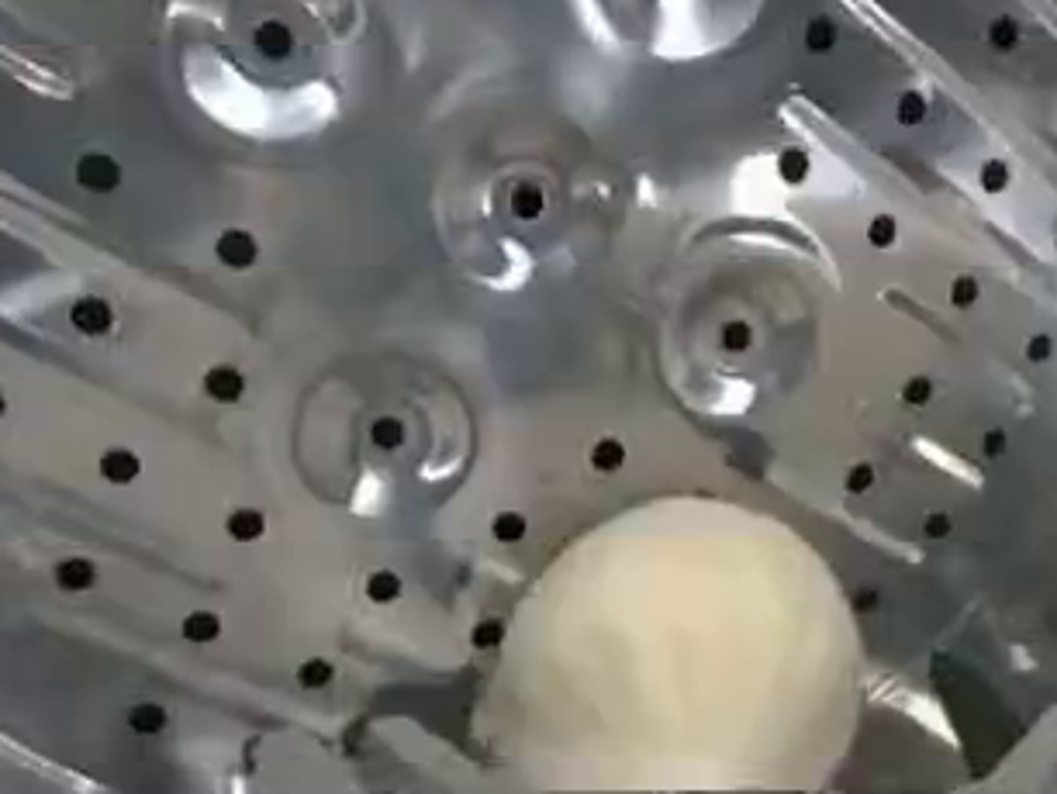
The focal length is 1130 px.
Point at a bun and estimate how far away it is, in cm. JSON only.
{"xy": [671, 674], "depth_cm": 20.5}
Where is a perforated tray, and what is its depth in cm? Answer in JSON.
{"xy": [412, 253], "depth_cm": 20.6}
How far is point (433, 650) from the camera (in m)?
0.233
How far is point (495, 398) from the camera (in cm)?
22.1
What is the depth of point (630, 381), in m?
0.226
